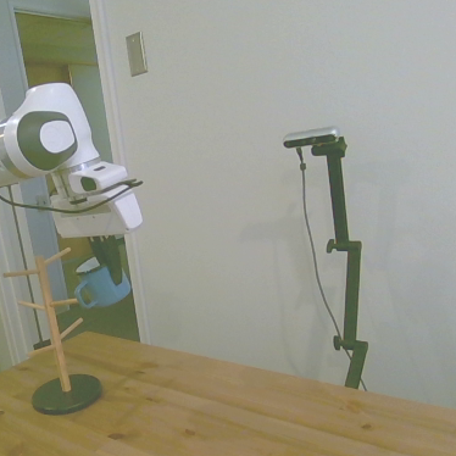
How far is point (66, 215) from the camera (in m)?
0.87
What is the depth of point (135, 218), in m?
0.77
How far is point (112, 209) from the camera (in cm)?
77.2
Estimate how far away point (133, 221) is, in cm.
77.1
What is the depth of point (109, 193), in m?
0.75
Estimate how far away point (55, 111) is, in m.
0.72
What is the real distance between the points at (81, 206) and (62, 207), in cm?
5.3
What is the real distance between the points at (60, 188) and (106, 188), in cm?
9.0
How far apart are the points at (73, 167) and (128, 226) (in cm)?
12.9
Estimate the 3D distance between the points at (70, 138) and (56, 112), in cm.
4.1
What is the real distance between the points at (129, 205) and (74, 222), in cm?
13.6
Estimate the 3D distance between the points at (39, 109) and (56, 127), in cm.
3.8
